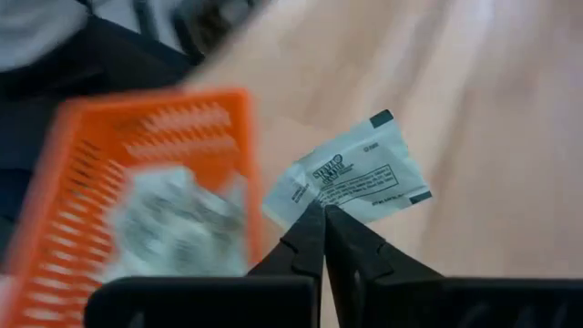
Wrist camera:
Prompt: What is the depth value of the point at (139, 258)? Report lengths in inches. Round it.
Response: 6

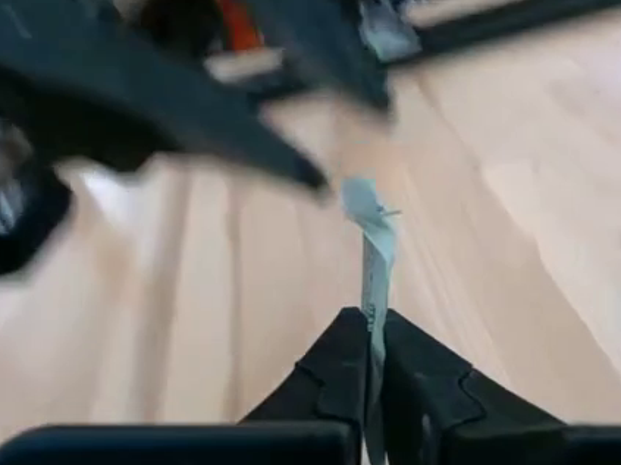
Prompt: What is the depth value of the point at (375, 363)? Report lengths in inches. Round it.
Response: 4

